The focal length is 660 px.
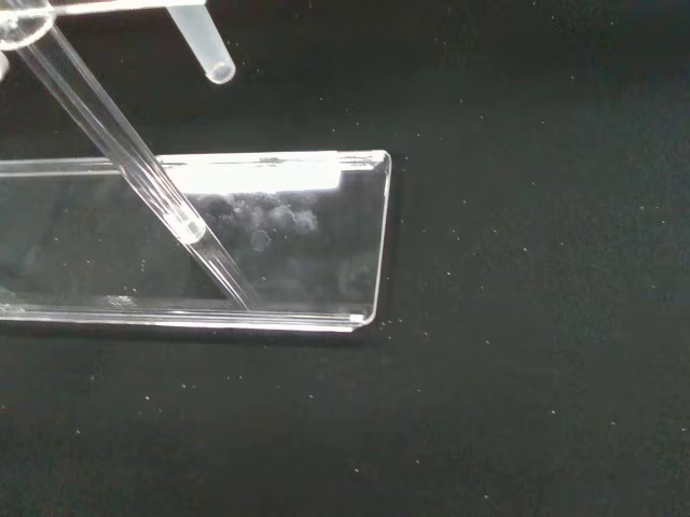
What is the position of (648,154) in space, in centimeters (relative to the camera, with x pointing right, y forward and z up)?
(14.1, 31.2, 5.0)

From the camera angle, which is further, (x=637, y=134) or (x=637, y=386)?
(x=637, y=134)

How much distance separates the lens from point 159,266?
1.095ft

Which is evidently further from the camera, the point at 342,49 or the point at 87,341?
the point at 342,49

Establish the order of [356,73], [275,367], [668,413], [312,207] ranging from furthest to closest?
1. [356,73]
2. [312,207]
3. [275,367]
4. [668,413]

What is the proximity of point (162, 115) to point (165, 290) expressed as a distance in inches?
4.69

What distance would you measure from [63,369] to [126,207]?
0.091 metres

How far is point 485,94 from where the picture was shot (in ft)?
1.144

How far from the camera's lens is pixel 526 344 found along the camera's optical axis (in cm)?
28.1

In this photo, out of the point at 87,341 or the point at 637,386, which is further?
the point at 87,341

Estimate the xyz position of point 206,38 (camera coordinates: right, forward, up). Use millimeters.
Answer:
(-45, 211, 71)

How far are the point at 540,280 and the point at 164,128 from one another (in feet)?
0.749

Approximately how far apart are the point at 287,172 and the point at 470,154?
0.095m

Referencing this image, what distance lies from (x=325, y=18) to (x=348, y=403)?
23.9 centimetres

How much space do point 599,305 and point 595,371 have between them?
3.0cm

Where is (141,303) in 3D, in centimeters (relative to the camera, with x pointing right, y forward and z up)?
(-10.1, 32.6, -2.2)

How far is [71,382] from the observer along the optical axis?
31.5 cm

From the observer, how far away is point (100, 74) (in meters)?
0.417

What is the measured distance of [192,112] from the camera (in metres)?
0.385

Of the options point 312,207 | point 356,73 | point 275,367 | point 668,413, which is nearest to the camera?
point 668,413

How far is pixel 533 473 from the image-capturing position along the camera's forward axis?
0.840 feet

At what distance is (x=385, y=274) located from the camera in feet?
1.015

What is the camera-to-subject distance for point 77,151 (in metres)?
0.388
